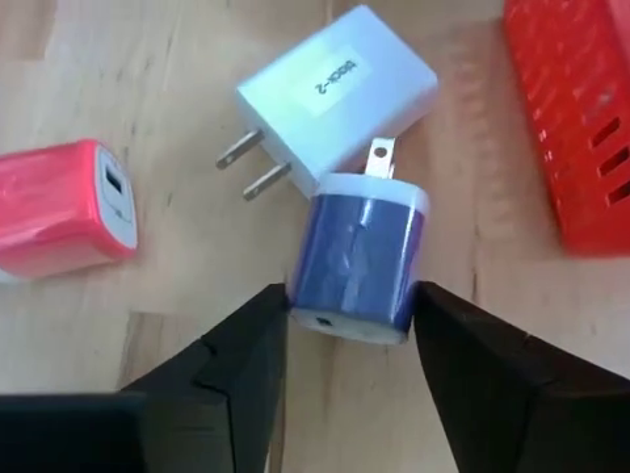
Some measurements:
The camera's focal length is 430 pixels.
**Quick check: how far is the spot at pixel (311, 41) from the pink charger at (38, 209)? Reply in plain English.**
Roughly 8.3 cm.

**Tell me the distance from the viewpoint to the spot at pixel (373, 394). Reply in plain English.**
It's roughly 12.0 cm from the lens.

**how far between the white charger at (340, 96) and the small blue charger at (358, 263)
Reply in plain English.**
Roughly 5.0 cm in a straight line.

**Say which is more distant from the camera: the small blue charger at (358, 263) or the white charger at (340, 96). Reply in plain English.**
The white charger is the farther one.

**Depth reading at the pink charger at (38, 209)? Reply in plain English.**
Estimated at 10.2 cm.

